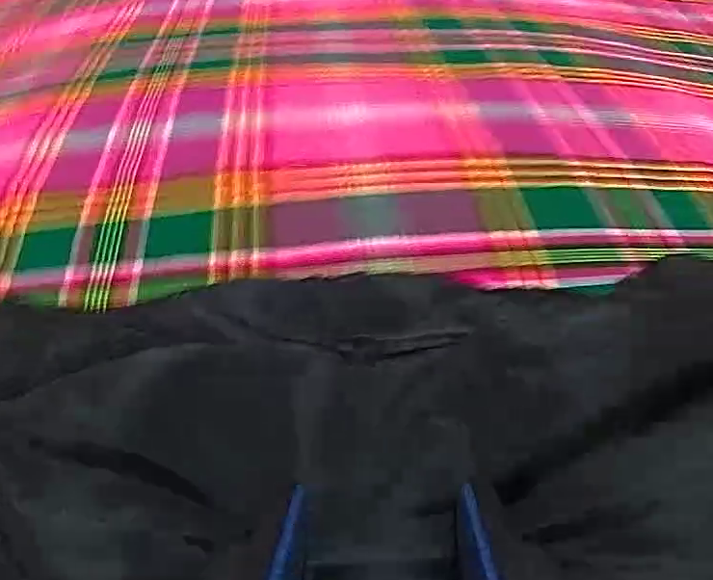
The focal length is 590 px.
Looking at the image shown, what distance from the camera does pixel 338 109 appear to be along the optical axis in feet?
1.232

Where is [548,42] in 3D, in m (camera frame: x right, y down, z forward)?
(0.171, -0.226, 0.482)

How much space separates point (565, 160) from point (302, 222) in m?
0.166

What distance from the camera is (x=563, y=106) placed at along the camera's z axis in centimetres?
39.1

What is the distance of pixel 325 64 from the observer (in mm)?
429

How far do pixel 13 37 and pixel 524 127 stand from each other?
1.800ft

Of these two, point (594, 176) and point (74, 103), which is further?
point (74, 103)

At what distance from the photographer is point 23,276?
0.270m

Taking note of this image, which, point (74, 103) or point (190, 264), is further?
point (74, 103)

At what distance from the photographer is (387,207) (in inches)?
11.88

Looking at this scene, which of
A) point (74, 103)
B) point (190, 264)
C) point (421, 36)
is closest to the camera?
point (190, 264)

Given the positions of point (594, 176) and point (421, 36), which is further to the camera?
point (421, 36)

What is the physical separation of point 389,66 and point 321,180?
160 mm

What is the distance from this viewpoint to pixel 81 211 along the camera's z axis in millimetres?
303

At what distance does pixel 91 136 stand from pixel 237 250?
0.168 meters

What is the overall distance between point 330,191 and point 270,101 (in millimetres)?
112

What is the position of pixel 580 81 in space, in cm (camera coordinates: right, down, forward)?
(17.5, -16.8, 42.5)

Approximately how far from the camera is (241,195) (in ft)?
1.017

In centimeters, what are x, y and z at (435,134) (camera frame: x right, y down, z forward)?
(4.8, -9.6, 35.3)

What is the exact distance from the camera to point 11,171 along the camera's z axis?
0.335 meters

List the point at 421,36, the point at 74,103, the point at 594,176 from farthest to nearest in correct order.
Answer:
1. the point at 421,36
2. the point at 74,103
3. the point at 594,176

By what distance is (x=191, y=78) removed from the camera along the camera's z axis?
16.32 inches
